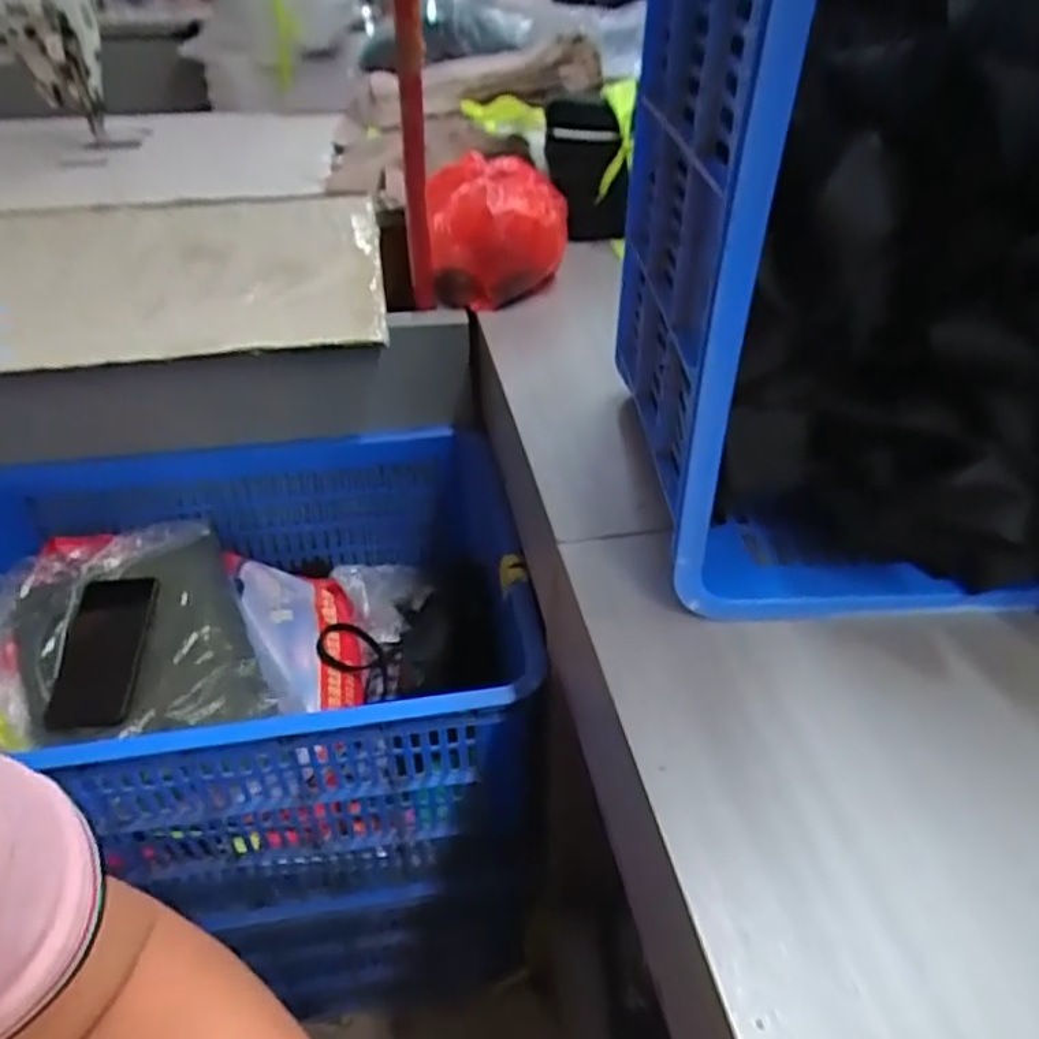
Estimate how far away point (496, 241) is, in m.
0.889
